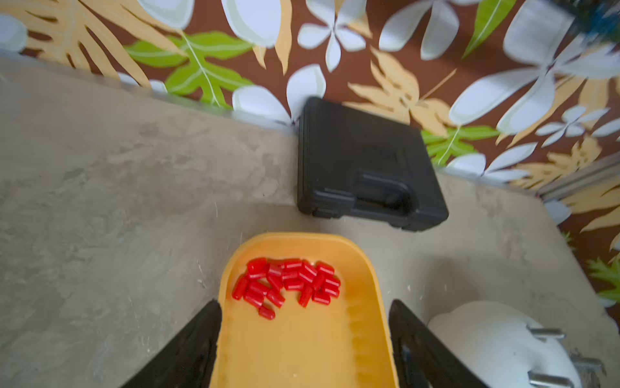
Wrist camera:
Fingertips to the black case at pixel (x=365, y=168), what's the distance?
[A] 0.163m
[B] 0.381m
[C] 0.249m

C

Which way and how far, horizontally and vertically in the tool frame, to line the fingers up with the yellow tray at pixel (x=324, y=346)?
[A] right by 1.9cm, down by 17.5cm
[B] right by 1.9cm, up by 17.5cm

A

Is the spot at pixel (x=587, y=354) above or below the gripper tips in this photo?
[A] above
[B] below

B

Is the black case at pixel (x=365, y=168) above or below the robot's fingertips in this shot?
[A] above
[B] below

A

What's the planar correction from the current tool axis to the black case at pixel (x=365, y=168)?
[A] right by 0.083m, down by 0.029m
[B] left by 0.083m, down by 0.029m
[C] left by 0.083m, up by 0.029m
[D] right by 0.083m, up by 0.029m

A

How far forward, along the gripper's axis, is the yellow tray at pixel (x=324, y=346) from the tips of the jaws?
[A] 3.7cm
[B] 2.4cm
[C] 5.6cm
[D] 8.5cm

D

